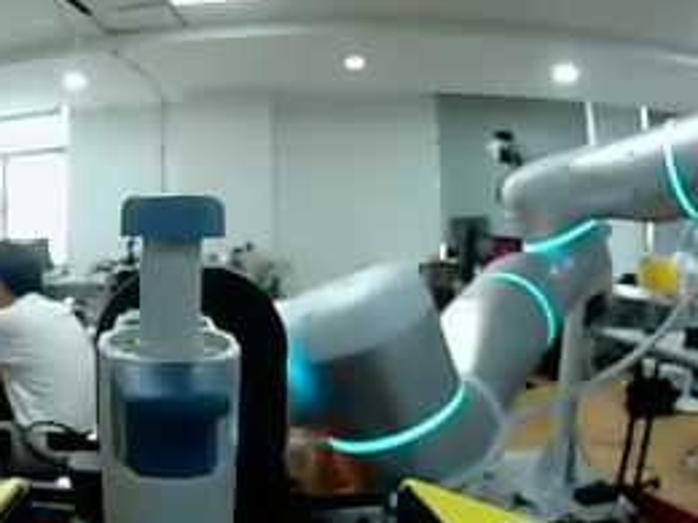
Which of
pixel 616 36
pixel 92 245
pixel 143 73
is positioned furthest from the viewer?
pixel 92 245

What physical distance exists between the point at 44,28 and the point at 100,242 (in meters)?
2.352

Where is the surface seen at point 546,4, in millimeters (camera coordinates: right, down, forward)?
(1362, -1634, 3297)

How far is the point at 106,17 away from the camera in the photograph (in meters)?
3.255

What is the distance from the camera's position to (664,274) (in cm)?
404.6

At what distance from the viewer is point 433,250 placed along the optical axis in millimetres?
5434

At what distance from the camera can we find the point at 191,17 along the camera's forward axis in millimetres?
3482

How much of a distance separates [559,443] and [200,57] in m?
3.571

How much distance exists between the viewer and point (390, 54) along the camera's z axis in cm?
422.7

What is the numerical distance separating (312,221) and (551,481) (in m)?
3.495

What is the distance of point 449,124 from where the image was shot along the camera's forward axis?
5450 mm

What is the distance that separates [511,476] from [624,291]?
3036 millimetres

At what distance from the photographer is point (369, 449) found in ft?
1.149

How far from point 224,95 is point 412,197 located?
202.5 centimetres

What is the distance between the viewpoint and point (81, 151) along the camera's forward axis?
16.560 feet

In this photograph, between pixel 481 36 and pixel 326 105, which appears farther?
pixel 326 105

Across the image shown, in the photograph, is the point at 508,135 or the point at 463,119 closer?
the point at 508,135

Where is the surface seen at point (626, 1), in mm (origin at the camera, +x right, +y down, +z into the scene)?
(1877, -1623, 3086)

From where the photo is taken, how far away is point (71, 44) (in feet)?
11.553

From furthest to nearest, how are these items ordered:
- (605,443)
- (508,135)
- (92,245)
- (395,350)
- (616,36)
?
(92,245) → (616,36) → (605,443) → (508,135) → (395,350)

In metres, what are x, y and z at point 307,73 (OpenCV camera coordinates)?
(-0.306, -1.605, 4.705)

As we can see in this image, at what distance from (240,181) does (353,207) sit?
1078 millimetres

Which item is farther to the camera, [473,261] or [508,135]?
[473,261]
